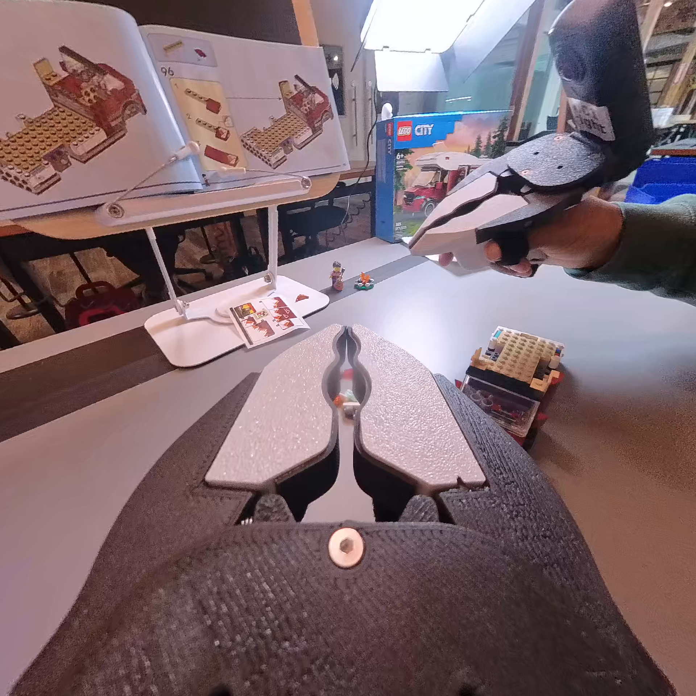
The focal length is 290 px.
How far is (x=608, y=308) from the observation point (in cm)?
38.4

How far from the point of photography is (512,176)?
246mm

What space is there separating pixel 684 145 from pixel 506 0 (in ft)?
8.701

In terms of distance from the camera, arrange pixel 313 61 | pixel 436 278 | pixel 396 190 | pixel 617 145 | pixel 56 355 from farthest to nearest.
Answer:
pixel 396 190
pixel 436 278
pixel 56 355
pixel 313 61
pixel 617 145

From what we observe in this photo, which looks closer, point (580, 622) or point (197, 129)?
point (580, 622)

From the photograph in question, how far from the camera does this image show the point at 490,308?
40.0 cm

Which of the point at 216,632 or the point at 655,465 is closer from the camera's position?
the point at 216,632

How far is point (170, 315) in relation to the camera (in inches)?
16.44

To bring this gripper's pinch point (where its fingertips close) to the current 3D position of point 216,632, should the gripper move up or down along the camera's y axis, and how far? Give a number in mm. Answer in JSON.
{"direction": "down", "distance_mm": 49}

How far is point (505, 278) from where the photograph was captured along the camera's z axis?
47.9 cm

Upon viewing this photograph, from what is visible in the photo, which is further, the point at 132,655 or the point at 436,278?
the point at 436,278

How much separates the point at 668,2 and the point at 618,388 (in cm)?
786.1

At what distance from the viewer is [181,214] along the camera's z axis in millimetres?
290

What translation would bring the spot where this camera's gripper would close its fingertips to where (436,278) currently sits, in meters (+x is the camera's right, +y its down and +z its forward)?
(0.148, -0.106, 0.344)

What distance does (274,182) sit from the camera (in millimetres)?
319

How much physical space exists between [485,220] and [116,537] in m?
0.270

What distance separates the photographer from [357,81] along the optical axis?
4.558 meters

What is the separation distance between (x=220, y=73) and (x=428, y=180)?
43.8 centimetres

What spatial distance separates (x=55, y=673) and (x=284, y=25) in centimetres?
47.5

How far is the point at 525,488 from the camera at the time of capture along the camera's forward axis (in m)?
0.063

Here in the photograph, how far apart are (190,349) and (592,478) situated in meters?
0.397

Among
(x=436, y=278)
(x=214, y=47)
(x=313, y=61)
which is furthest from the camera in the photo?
(x=436, y=278)

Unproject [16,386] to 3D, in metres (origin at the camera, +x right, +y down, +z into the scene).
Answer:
(-0.358, 0.041, 0.316)

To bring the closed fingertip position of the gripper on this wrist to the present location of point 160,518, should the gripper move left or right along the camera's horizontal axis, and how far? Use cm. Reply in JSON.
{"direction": "left", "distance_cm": 3.6}

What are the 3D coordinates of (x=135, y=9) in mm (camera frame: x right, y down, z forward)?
(-176, -281, 242)

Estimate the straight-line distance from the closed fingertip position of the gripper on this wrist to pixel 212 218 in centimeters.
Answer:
157.6

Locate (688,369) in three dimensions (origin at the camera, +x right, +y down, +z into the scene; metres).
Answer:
(0.332, 0.021, 0.285)
